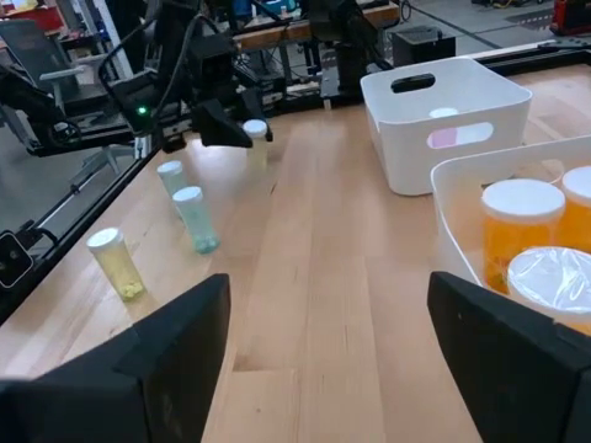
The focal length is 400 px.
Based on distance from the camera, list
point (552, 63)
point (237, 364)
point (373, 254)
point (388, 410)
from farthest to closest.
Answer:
1. point (552, 63)
2. point (373, 254)
3. point (237, 364)
4. point (388, 410)

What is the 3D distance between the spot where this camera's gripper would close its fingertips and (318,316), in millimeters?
190

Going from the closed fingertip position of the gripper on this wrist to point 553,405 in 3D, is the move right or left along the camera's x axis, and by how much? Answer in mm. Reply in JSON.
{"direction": "right", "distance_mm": 29}

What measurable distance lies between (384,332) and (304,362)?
0.187 ft

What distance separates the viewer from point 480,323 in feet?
0.27

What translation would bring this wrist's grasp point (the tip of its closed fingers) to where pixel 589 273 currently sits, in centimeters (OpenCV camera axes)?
(12.7, 0.6, 7.7)

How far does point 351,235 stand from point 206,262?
13.9 cm

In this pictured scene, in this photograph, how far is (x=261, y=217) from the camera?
1.414 feet

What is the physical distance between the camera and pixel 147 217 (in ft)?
1.59

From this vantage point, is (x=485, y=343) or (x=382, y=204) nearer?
(x=485, y=343)

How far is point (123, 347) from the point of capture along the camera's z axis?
0.07 meters

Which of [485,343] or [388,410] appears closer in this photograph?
[485,343]

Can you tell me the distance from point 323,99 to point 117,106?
1.094 ft

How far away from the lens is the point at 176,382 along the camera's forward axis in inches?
2.77

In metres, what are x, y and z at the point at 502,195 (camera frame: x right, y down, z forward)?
(0.131, -0.017, 0.250)

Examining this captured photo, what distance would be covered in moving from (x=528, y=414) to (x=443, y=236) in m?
0.20

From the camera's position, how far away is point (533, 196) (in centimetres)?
24.2

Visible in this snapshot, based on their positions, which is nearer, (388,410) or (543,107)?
(388,410)

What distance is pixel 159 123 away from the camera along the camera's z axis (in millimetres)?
474

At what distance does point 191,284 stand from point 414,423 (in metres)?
0.22

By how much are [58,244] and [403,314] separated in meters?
0.39

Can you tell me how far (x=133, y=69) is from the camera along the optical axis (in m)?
0.72

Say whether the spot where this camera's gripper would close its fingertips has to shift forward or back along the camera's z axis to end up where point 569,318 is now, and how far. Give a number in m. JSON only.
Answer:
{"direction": "forward", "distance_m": 0.064}

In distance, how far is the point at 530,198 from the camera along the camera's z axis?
0.794 feet

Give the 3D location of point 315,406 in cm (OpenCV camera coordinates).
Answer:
(1.2, 10.8, 23.2)

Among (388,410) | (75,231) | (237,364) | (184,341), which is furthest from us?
(75,231)

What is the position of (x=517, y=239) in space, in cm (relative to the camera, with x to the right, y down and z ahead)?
(13.3, 1.1, 23.7)
